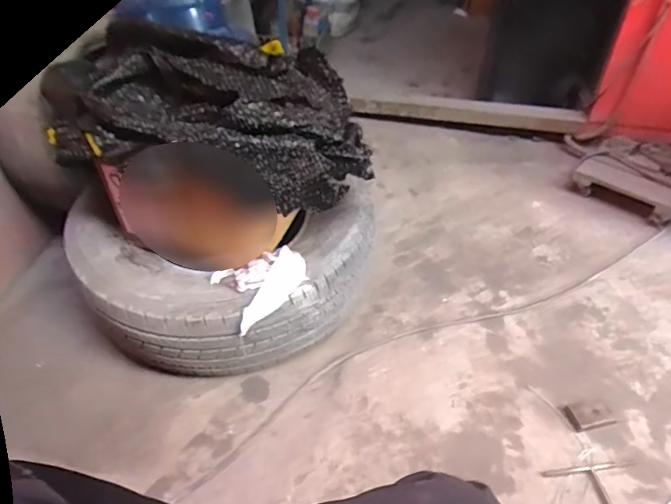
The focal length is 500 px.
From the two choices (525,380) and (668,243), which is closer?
(525,380)

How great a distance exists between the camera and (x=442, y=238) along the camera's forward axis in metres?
1.384

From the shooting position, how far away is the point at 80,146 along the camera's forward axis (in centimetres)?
96.3

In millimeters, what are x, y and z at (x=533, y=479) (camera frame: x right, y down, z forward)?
(365, 419, 915)

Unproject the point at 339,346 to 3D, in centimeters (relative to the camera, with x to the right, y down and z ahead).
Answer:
(1.0, 21.8, 114.9)

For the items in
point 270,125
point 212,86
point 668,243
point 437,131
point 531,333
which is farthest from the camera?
point 437,131

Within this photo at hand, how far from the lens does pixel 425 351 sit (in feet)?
3.680

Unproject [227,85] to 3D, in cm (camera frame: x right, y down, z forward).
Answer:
(-23.6, -36.2, 108.1)

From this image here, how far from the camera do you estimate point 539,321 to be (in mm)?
1175

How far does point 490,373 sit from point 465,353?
0.068 metres

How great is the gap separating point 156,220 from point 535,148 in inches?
49.45

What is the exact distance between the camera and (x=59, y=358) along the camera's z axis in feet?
3.803

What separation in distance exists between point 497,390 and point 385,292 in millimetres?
352

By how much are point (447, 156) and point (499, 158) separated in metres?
0.175

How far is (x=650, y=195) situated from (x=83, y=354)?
5.161 ft

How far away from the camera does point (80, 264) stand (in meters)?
1.071

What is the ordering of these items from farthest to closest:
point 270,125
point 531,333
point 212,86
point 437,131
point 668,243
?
point 437,131 > point 668,243 > point 531,333 > point 212,86 > point 270,125

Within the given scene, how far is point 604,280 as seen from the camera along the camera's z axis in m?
1.267

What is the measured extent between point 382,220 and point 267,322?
0.557 metres

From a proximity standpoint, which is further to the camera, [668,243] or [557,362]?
[668,243]

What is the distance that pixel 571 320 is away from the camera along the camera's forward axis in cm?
117.5

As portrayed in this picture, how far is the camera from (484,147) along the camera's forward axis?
1735 mm

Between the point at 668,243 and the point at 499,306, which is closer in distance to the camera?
the point at 499,306
